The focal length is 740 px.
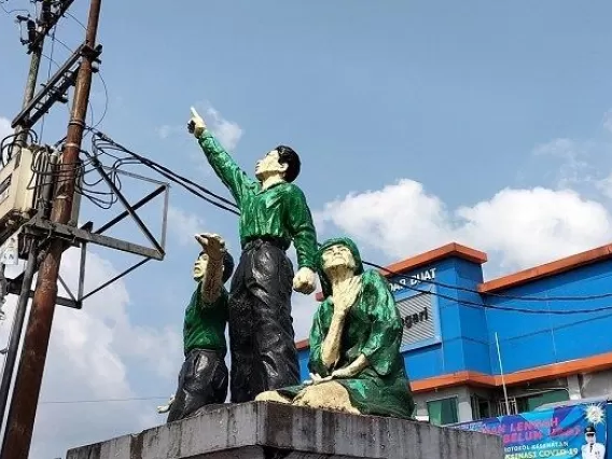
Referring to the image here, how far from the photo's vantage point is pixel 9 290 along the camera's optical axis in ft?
31.0

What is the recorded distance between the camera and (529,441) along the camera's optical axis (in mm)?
11899

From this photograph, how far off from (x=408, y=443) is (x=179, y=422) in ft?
3.45

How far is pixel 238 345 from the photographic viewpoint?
4.43 m

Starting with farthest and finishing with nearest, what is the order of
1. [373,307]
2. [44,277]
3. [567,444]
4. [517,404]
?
[517,404] > [567,444] > [44,277] > [373,307]

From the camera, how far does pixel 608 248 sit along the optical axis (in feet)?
47.1

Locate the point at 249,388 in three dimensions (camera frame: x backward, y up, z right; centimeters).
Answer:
(-423, -92, -33)

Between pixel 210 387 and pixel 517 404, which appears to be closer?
pixel 210 387

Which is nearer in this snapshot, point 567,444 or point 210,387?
point 210,387

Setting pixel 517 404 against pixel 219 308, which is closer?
pixel 219 308

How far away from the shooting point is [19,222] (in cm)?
892

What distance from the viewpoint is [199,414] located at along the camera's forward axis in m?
3.35

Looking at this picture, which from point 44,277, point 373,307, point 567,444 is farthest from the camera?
point 567,444

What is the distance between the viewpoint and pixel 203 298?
478 centimetres

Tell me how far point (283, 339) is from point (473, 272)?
12.9 m

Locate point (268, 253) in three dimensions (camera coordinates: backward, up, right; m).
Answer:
(-4.47, -0.15, -0.23)

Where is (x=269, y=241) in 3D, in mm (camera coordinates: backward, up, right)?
(-4561, -77, -225)

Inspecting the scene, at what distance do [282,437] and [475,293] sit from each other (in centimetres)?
1360

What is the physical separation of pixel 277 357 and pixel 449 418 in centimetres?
1174

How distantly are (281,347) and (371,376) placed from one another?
666 millimetres

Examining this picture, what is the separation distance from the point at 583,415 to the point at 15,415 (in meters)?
8.33

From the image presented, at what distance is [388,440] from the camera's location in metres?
3.32

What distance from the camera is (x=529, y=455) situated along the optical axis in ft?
38.8
